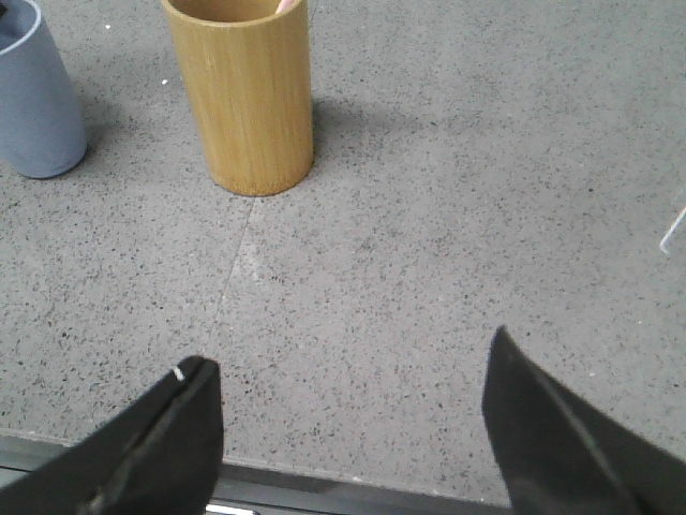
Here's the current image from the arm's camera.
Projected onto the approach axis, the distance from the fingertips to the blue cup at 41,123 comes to 25.5 cm.
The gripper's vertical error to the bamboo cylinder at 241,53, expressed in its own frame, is 6.7 cm up.
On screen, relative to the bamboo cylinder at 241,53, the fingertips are lower.
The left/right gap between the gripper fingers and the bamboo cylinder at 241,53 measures 5.7 cm to the left.
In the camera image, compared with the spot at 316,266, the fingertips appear lower.
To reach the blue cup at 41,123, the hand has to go left.
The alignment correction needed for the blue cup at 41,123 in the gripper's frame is 20.0 cm to the left and 2.3 cm up.
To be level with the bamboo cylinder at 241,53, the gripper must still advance 20.3 cm.
